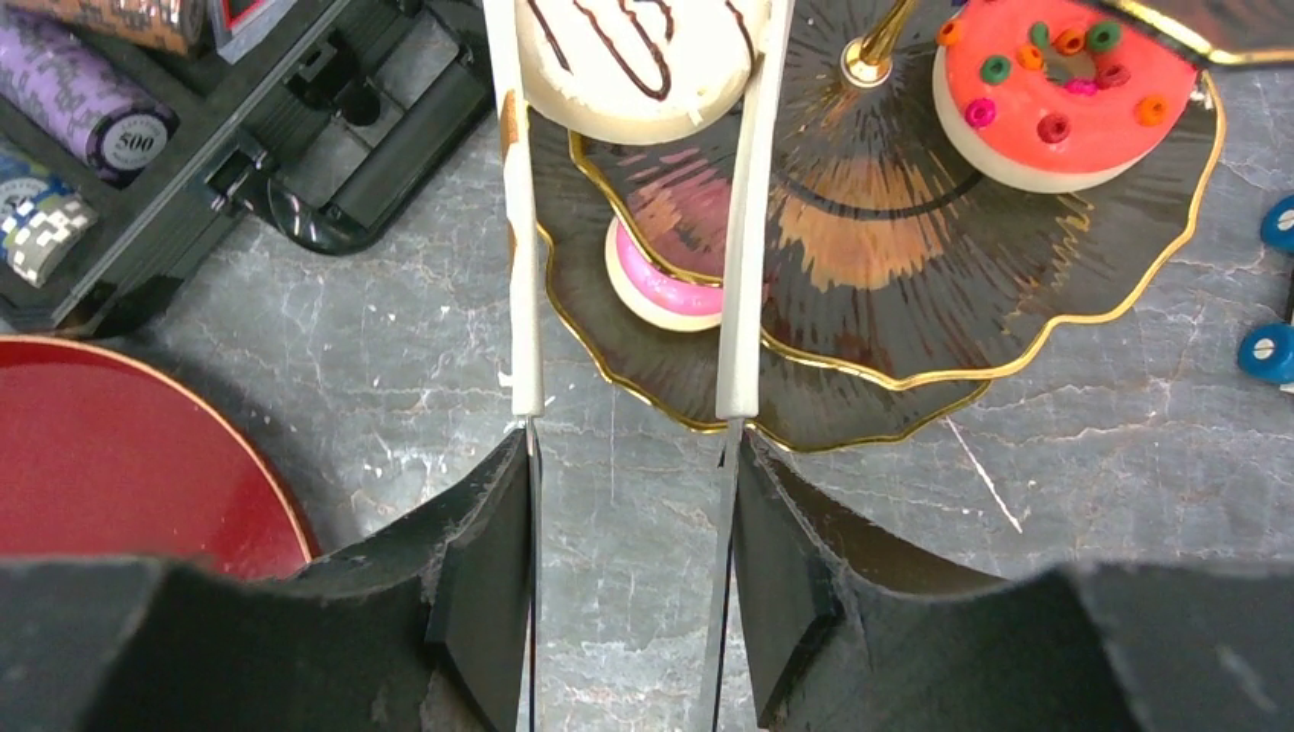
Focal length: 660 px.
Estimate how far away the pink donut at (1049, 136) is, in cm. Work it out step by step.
Actual size ≈ 6.5 cm
Edges: (937, 40), (1153, 148)
Size in pixels = √((1153 − 937)² + (148 − 40)²) = 241 px
Distance from the camera = focal length × actual size / size in pixels = 660 × 6.5 / 241 = 17.8 cm
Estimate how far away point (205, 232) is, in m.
0.304
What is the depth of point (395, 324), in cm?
32.1
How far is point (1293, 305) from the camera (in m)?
0.318
